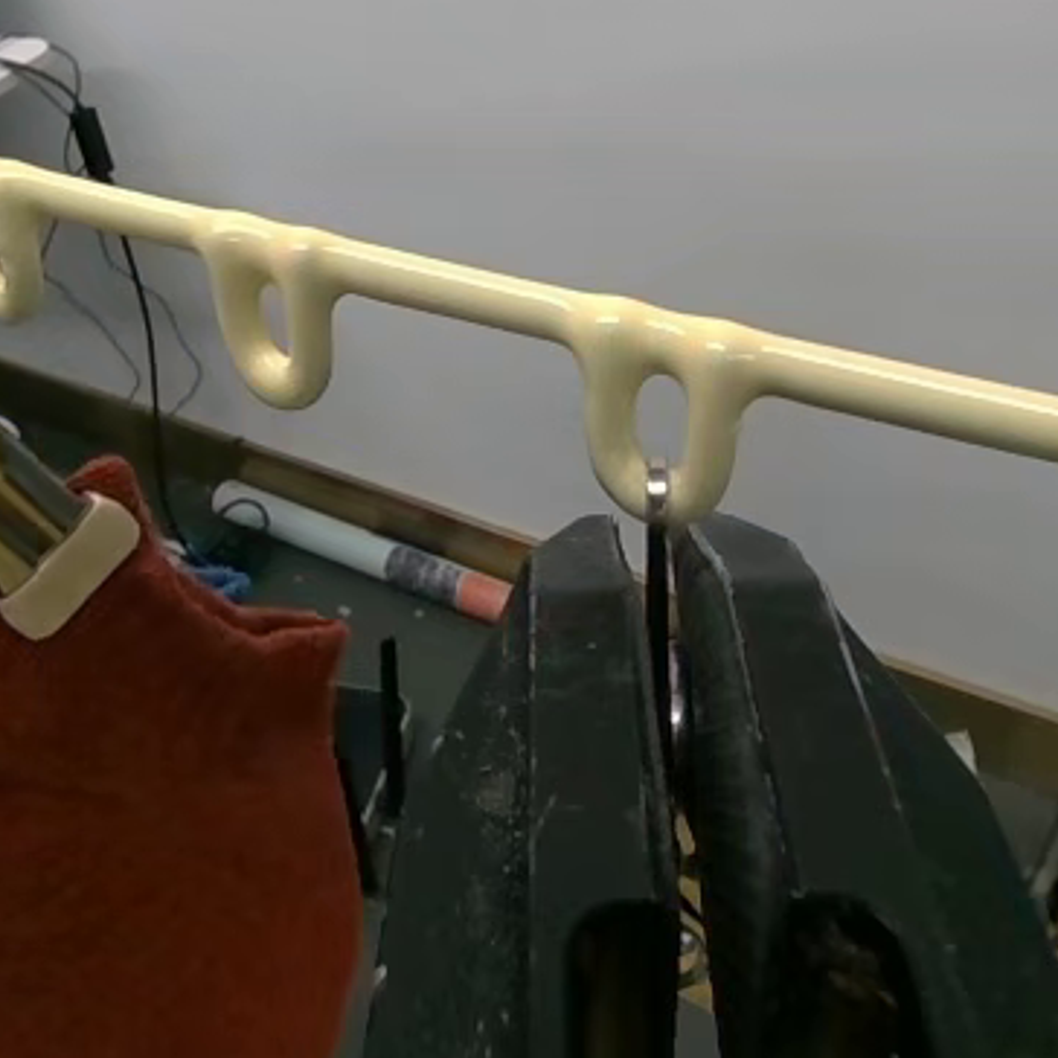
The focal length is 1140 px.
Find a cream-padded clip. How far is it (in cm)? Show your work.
Location: (106, 536)
Endpoints: (15, 630), (123, 508)
Apparent span = √((123 − 15)² + (630 − 508)²) = 163 px
True span ≈ 1.9 cm
Distance = focal length × true span / apparent span = 1140 × 1.9 / 163 = 13.3 cm
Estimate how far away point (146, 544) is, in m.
0.147
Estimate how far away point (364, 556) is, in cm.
126.2
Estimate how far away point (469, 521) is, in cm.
125.7
